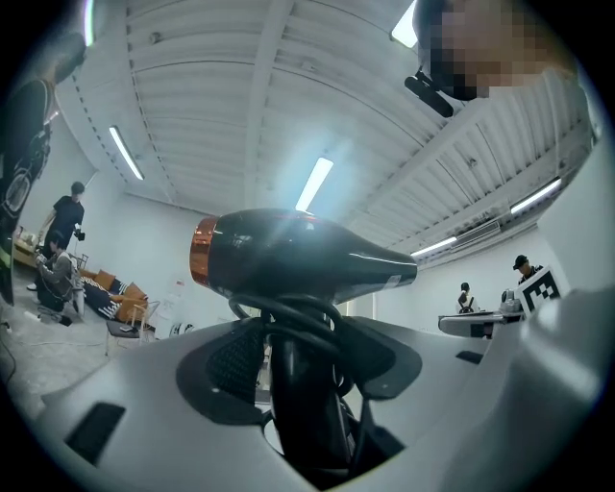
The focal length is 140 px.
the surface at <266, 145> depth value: 1.60m.
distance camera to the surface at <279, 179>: 2.13m.
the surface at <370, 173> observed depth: 1.83m.
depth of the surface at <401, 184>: 1.70m.
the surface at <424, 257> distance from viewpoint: 3.96m.
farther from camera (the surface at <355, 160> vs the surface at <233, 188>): The surface at <233, 188>.
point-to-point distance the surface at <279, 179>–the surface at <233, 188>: 0.96m.
